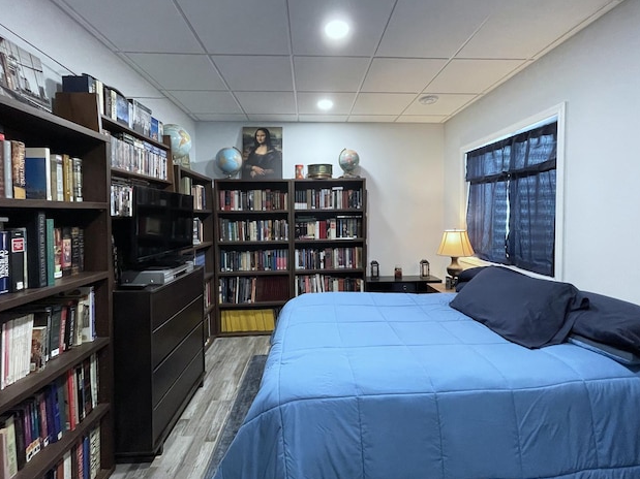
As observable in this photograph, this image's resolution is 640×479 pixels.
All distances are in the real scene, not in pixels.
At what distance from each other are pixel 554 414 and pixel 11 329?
2094 millimetres

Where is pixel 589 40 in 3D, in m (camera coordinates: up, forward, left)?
(1.24, 2.03, -1.69)

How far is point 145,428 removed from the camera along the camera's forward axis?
5.94 feet

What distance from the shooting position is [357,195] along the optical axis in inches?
154

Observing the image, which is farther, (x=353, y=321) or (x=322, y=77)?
(x=322, y=77)

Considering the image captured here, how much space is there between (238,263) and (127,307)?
81.7 inches

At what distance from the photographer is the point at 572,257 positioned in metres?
2.23

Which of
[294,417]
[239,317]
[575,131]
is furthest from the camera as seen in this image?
[239,317]

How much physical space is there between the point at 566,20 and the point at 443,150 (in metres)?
2.23

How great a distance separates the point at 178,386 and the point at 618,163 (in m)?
3.06

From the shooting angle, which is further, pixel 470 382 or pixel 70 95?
pixel 70 95

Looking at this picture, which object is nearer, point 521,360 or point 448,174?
point 521,360

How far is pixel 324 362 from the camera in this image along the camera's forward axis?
1.43 meters

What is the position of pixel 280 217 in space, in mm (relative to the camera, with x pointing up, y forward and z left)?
(274, 4029, 482)

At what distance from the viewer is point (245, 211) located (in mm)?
3780

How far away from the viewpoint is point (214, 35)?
2.10 meters

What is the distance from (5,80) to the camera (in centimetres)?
139

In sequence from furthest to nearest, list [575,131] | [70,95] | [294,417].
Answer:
1. [575,131]
2. [70,95]
3. [294,417]

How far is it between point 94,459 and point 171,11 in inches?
96.1

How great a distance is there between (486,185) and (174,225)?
2932mm

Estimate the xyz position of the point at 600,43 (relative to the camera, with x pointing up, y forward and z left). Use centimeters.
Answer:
(119, 196, -170)

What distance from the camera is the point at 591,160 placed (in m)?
2.05

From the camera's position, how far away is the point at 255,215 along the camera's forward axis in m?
4.06
